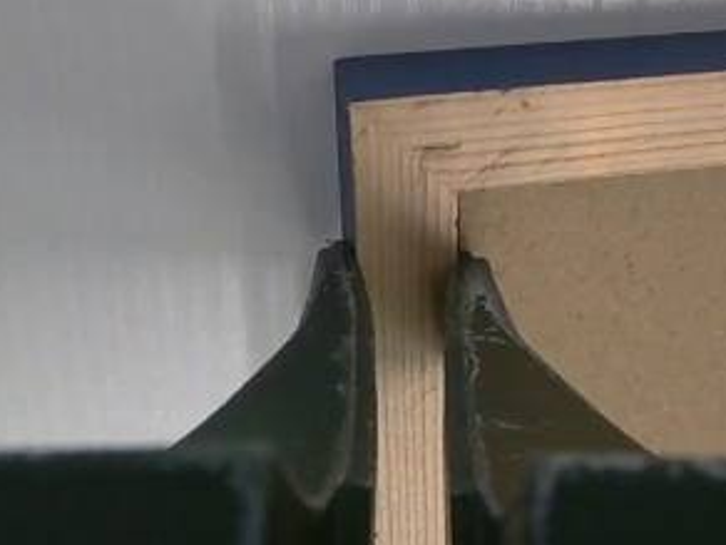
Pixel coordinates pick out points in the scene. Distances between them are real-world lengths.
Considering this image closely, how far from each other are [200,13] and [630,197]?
0.229 ft

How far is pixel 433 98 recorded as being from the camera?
0.392 ft

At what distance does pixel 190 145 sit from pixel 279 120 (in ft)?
0.045

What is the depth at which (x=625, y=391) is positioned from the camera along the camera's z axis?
6.38 inches

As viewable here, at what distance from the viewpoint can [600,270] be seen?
5.92 inches

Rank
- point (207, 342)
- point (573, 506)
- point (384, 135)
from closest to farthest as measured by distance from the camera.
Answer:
point (573, 506) → point (384, 135) → point (207, 342)

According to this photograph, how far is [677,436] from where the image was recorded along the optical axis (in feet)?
0.551

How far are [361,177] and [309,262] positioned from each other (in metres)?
0.034

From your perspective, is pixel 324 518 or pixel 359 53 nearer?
pixel 324 518

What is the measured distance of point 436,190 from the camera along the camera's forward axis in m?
0.125

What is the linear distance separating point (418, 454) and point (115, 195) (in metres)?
0.075

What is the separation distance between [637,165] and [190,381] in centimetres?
8.1

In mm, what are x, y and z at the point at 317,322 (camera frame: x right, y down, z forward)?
(-5, 5, 109)

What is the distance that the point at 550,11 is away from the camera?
139 millimetres

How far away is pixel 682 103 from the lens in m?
0.124

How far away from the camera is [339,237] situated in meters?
0.153

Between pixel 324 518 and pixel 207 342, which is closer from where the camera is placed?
pixel 324 518

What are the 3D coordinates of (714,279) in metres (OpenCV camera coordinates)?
(0.057, 0.001, 0.154)

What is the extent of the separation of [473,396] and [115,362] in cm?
8.5

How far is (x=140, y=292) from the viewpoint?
15.3 centimetres

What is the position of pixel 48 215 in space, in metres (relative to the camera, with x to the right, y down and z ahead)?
(-0.047, -0.009, 0.144)

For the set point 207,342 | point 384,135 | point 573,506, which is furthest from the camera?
point 207,342
